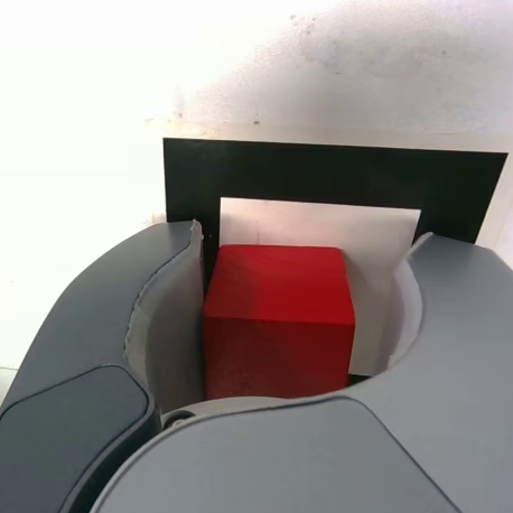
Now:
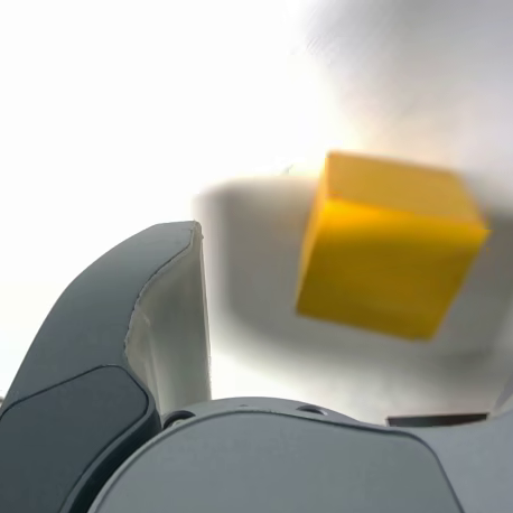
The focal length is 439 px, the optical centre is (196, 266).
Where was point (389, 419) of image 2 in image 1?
[170, 141]
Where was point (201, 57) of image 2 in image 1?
out of view
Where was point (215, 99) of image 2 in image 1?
out of view
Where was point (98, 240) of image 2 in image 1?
out of view
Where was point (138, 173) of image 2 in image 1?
out of view
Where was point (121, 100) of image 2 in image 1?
out of view
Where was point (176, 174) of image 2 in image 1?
out of view
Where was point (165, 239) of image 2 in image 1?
moved
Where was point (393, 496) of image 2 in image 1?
on the gripper
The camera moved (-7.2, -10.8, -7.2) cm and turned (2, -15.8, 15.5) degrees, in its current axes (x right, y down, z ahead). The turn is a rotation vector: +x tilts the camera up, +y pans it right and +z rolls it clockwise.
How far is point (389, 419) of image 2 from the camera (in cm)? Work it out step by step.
In image 1: (170, 141)
Lens distortion: small
With the camera's turn undone = (170, 141) rotated by (-2, 15.8, -15.5) degrees = (260, 151)
Shift in y = 151 − 419 = -268 px
Pixels from centre = 151 − 266 = -115 px
Depth = (focal length × move down − pixels from centre × move ahead) ÷ shift = (439 × (-10.8) − (-115) × (-7.2)) ÷ (-268) = (-4741.2 − 828) ÷ (-268) = -5569.2 ÷ (-268) = 20.8 cm
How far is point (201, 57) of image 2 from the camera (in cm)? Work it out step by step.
In image 1: out of view, so can't triangulate
Depth by eye ≈ 13.9 cm
